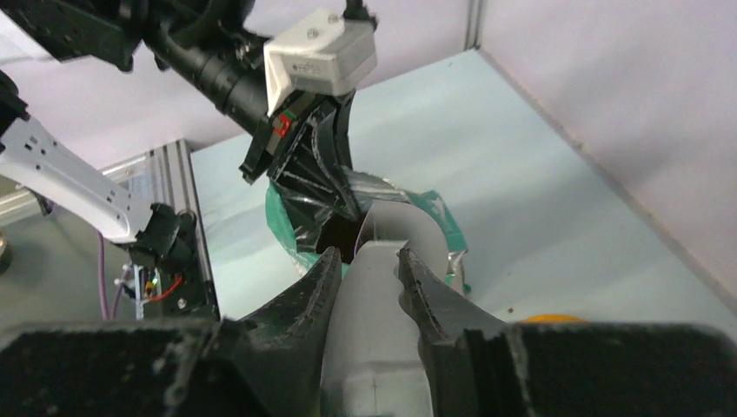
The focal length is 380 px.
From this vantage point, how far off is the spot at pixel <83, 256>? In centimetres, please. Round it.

70 centimetres.

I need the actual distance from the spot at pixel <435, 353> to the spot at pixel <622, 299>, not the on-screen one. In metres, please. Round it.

0.63 metres.

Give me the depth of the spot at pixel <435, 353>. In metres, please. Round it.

0.06 metres.

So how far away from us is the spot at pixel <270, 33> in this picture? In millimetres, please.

728 millimetres.

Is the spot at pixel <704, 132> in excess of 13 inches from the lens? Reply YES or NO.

YES.

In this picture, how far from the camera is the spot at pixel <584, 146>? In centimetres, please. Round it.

72 centimetres.

